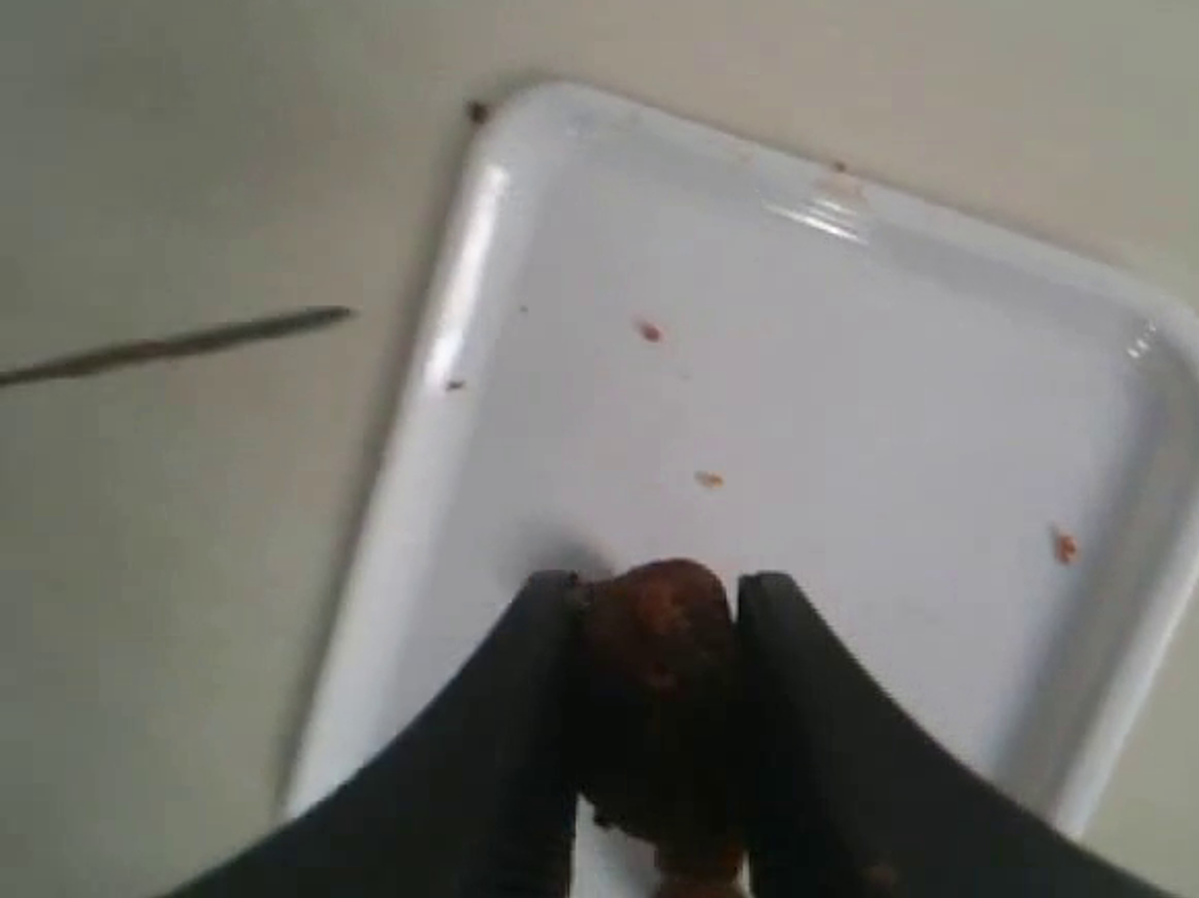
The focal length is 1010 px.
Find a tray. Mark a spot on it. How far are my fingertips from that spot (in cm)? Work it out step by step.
Where the fingertips would meet: at (652, 633), depth ≈ 12.0 cm
Tray: at (704, 343), depth ≈ 25.2 cm
Forward = object depth - fingertip depth = 25.2 - 12.0 = 13.2 cm
Right of the fingertips ≈ 1.2 cm
Down from the fingertips ≈ -3.7 cm
Distance = √(forward² + right² + down²) = √(13.2² + 1.2² + (-3.7)²) = 13.8 cm
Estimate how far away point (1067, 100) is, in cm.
21.5
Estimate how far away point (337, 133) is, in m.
0.313
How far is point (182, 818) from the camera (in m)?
0.358
